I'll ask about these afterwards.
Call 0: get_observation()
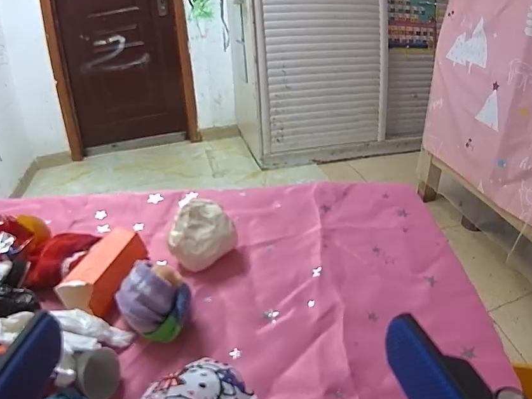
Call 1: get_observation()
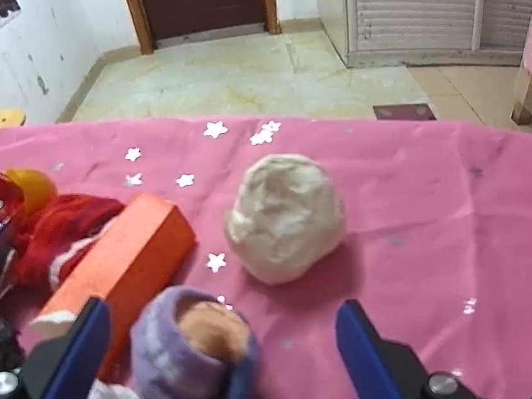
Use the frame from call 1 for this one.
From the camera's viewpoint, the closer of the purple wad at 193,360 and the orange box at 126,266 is the purple wad.
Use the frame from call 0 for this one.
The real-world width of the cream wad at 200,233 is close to 5 cm.
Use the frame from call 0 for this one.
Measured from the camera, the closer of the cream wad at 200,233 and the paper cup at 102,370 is the paper cup.
